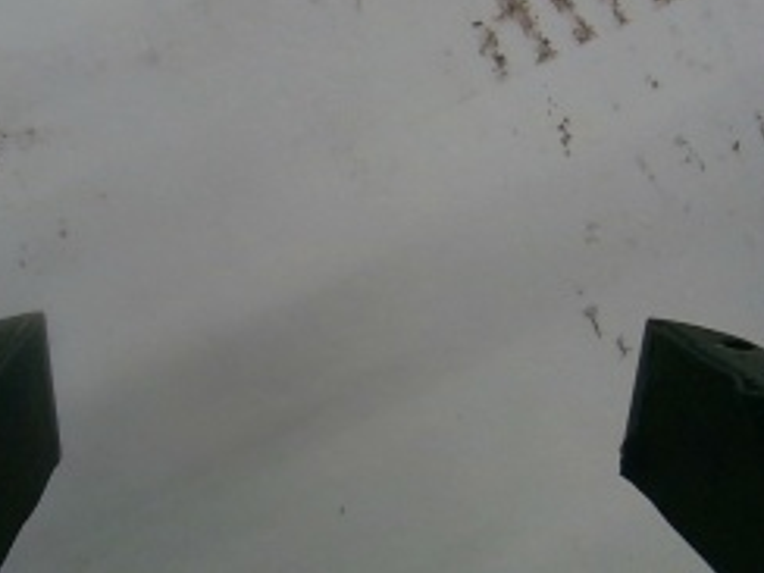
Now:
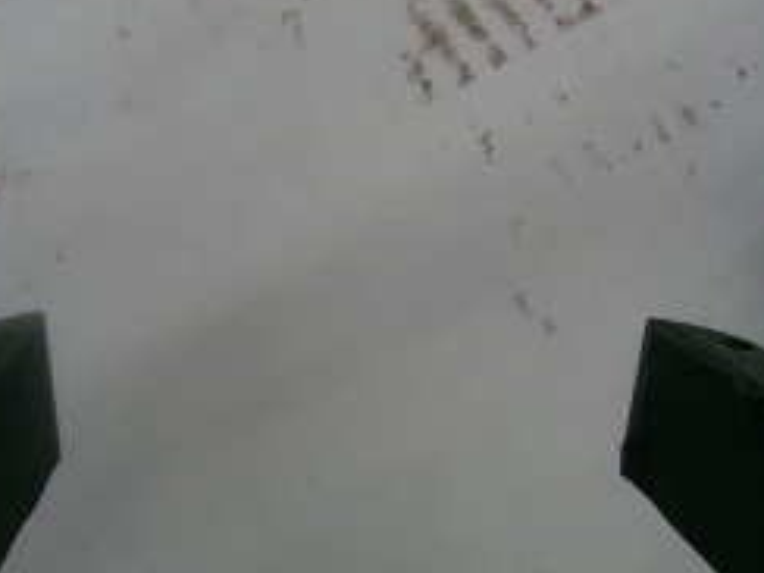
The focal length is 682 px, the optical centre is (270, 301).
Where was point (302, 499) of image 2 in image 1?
[329, 530]
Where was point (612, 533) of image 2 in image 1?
out of view
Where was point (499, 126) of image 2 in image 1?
[580, 113]
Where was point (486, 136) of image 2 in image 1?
[565, 123]
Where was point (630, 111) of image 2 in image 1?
[731, 104]
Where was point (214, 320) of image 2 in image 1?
[240, 318]
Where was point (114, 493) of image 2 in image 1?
[112, 511]
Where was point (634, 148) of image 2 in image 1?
[731, 148]
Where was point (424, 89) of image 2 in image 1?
[497, 64]
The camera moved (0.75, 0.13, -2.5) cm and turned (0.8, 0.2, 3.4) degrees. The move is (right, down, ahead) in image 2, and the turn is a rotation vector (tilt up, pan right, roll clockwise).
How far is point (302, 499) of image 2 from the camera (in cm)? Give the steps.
Match in image 1: (329, 530)
Lens distortion: small
Corrected for the turn = (329, 530) rotated by (-0.8, -0.2, -3.4) degrees = (341, 537)
Disparity in x = 341 - 302 = 39 px
Pixels from centre = 341 - 270 = 71 px
Depth = (focal length · move right - pixels from centre · move ahead) / disparity = (682 · 0.75 - 71 · (-2.5)) / 39 = (511.5 - (-177.5)) / 39 = 689 / 39 = 17.7 cm
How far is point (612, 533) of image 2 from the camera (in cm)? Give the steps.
Match in image 1: out of view, so can't triangulate
Estimated depth ≈ 18.9 cm
